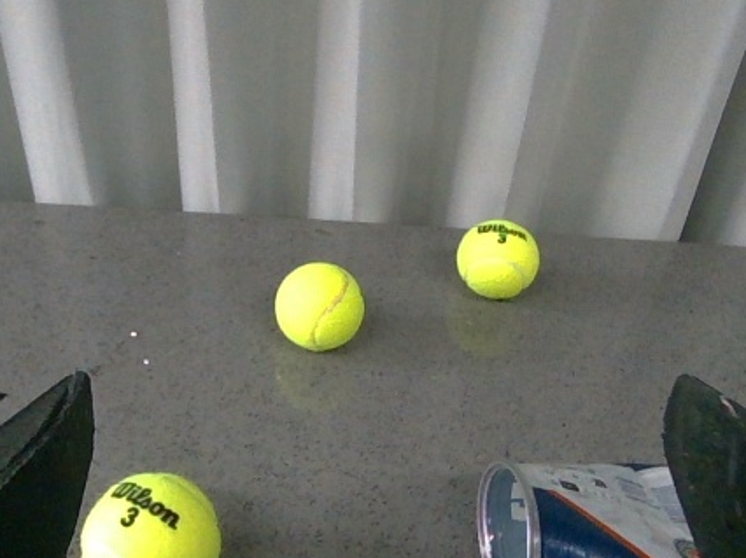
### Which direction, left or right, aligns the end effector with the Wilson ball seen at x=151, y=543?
For the Wilson ball seen at x=151, y=543, it's left.

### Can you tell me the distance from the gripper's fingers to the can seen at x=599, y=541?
I'd put it at 261 millimetres.

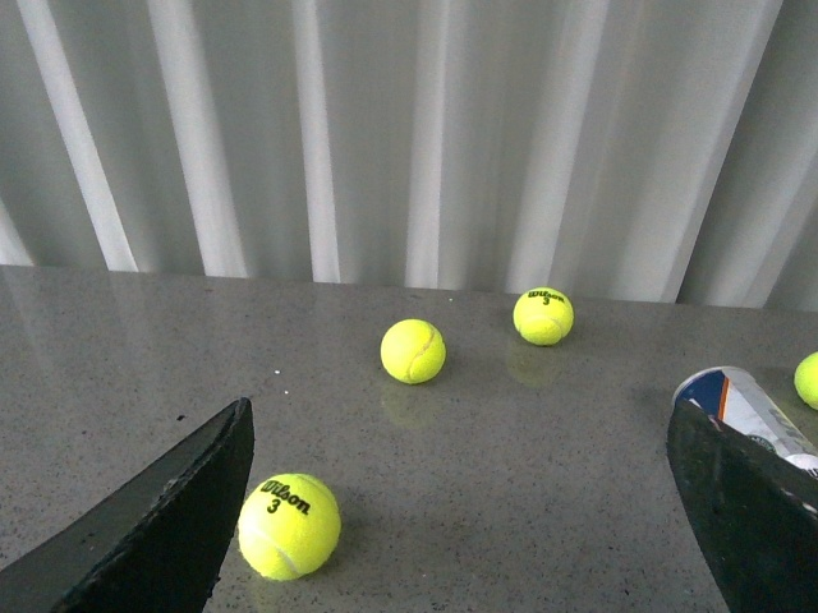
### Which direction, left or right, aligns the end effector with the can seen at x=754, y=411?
For the can seen at x=754, y=411, it's right.

